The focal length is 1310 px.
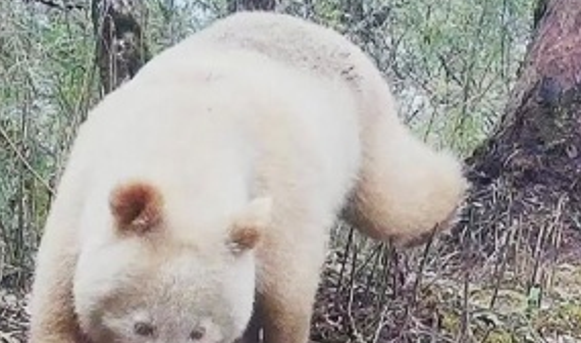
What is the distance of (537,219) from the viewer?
14.7ft

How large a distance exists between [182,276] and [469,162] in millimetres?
2370

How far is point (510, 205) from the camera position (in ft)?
14.8

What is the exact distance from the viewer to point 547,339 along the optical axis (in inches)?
144

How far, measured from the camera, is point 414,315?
3682mm

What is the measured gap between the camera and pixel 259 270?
3133mm

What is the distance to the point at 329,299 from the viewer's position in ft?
12.5

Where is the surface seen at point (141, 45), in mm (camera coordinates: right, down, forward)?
(-486, -412, 4364)

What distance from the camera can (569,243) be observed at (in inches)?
175

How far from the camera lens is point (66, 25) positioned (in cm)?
438

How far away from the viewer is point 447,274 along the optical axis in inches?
167

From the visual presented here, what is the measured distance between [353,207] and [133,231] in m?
1.45

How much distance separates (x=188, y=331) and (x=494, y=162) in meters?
2.24

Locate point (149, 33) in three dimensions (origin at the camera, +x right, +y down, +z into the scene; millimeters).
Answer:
(-506, -498, 4804)

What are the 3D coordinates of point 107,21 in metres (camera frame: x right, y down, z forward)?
(-0.59, -0.48, 4.28)

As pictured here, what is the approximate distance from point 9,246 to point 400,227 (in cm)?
123

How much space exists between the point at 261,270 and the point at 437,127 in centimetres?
233

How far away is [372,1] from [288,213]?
255 centimetres
